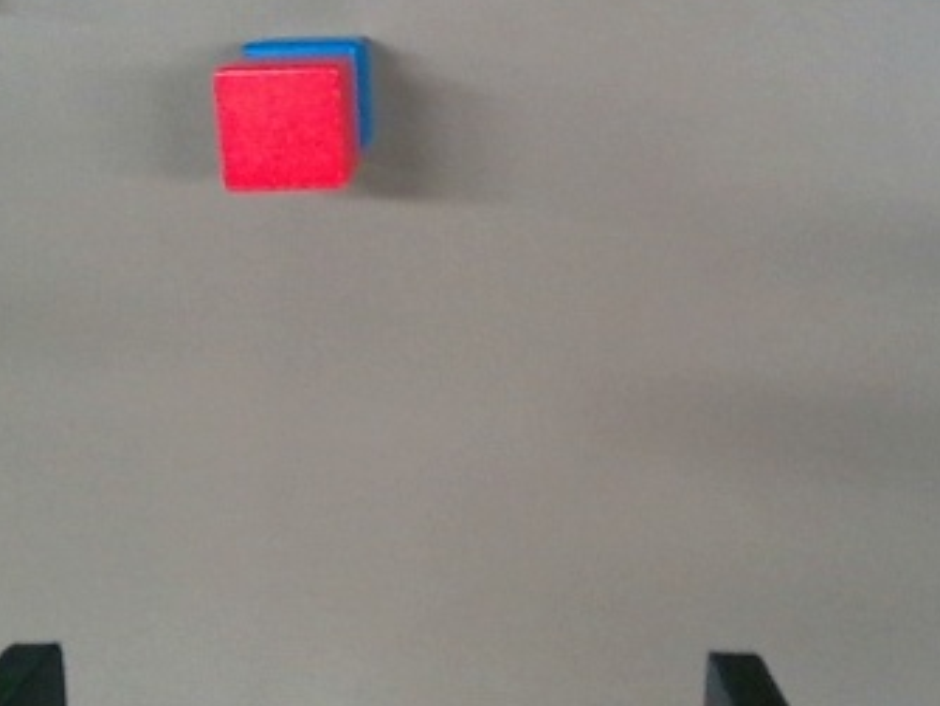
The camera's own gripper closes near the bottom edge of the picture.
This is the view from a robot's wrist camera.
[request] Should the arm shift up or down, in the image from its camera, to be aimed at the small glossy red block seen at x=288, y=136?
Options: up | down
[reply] up
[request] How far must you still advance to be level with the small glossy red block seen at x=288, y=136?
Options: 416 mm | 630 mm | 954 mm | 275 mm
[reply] 275 mm
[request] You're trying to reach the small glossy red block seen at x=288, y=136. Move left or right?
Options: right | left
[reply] left
